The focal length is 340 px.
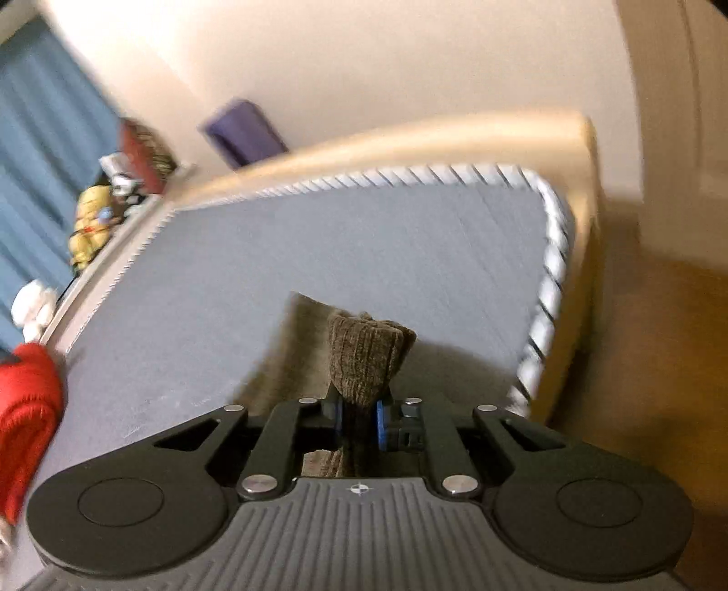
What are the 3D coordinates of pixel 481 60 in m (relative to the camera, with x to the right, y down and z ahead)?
(0.293, -0.616, 0.651)

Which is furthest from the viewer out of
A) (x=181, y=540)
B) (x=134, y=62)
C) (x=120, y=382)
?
(x=134, y=62)

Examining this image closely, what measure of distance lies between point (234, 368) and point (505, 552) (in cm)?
47.5

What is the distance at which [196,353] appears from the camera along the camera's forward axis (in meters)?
0.54

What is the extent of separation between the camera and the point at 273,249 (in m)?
0.63

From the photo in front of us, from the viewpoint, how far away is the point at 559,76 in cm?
56.8

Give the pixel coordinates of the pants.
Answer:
(364,358)

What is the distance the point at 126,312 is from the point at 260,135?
842 mm

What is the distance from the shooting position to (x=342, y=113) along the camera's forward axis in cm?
102.0

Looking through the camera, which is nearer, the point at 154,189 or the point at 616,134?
the point at 616,134

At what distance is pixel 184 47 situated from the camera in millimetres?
990

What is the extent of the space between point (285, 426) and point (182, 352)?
58.6cm

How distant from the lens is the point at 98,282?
1203 mm

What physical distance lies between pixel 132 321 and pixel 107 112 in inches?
66.06

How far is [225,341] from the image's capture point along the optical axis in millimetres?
515

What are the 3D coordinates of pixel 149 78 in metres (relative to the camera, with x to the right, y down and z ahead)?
(-0.999, -1.068, 1.087)

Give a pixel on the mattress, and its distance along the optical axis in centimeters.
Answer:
[318,254], 53.8 centimeters

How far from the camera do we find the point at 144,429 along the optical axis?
48.5 cm

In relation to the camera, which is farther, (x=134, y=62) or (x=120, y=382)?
(x=134, y=62)
